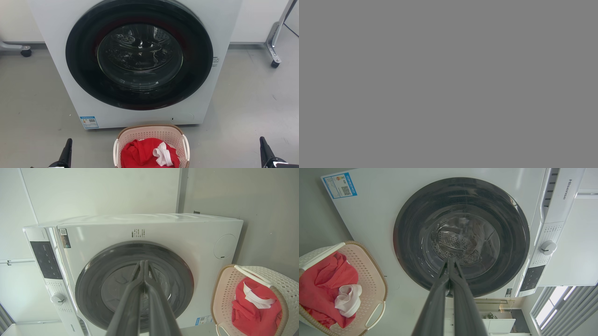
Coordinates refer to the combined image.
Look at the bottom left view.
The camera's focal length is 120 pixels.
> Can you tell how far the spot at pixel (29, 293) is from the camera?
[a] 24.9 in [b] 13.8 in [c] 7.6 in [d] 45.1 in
[d]
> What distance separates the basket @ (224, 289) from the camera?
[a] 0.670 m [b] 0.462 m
[b]
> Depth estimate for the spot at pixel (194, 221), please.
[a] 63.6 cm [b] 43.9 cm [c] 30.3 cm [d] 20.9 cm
[b]
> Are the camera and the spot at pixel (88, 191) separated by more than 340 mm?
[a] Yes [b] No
[a]
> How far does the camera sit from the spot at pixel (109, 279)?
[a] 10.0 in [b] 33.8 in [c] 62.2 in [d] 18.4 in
[d]
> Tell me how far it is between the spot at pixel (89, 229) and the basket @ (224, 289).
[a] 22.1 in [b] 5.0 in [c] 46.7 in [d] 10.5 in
[a]
